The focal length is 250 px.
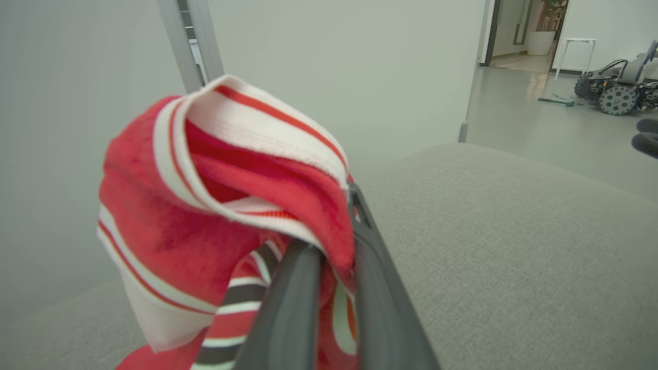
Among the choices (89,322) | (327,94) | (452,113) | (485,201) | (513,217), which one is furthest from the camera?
(452,113)

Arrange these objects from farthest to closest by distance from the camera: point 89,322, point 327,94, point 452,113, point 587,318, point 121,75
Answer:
1. point 452,113
2. point 327,94
3. point 121,75
4. point 89,322
5. point 587,318

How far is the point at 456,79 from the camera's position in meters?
0.947

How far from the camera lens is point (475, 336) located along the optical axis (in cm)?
22.0

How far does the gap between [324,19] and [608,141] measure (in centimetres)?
197.6

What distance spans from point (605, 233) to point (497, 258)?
0.581 feet

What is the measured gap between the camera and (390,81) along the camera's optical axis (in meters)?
0.785

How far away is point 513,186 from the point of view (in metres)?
0.437

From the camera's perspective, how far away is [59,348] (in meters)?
0.228

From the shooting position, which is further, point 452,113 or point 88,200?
point 452,113

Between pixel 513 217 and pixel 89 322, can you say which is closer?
pixel 89 322

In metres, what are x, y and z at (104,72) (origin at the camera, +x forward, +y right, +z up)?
(0.437, -0.405, 0.188)

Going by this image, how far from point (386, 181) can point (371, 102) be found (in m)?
0.375

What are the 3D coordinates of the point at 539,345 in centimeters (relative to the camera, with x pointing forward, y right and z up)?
(21.1, 18.8, -15.1)

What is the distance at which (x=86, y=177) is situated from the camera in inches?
18.77

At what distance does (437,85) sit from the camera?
2.968ft

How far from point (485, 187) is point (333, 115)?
0.428 metres

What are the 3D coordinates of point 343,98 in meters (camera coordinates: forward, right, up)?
(0.713, 0.045, 0.222)

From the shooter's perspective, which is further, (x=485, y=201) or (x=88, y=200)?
(x=88, y=200)

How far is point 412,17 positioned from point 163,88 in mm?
699

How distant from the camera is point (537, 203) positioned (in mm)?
387

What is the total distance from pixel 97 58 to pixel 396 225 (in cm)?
58.3

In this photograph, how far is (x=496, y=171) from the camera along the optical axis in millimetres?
490
